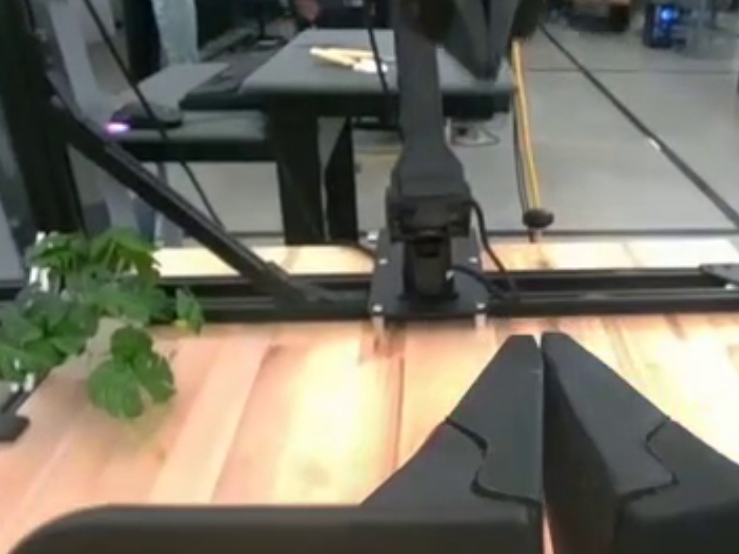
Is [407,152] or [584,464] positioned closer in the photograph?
[584,464]

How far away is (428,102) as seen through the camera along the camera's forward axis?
0.66m

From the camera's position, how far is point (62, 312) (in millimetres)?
607

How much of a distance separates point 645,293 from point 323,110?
0.63 m

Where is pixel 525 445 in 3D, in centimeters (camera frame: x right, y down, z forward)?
(1.6, 1.7, 6.7)

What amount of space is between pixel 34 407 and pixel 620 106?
4.82 m

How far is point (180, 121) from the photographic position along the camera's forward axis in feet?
3.96

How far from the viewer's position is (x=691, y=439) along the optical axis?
2.64 inches

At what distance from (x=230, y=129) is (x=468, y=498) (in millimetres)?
1199

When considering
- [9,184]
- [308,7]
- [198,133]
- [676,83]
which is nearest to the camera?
[308,7]

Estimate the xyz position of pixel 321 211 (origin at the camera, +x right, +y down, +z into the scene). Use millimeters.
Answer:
(-81, -117, 1237)

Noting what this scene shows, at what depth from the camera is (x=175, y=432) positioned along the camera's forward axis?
23.77 inches

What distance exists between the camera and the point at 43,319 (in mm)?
601

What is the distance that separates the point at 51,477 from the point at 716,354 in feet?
1.96

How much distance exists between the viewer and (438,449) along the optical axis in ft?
0.22

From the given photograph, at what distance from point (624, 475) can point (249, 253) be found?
684mm

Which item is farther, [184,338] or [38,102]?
[184,338]

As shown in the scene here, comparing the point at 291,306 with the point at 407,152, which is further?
the point at 291,306

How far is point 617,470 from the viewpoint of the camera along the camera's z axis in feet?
0.21

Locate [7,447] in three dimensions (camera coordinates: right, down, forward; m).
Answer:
(-0.289, 0.138, 0.607)

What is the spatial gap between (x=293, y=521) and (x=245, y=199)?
11.171ft

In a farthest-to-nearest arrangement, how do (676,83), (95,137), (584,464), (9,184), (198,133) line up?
(676,83), (9,184), (198,133), (95,137), (584,464)

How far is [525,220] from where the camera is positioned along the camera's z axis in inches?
52.40
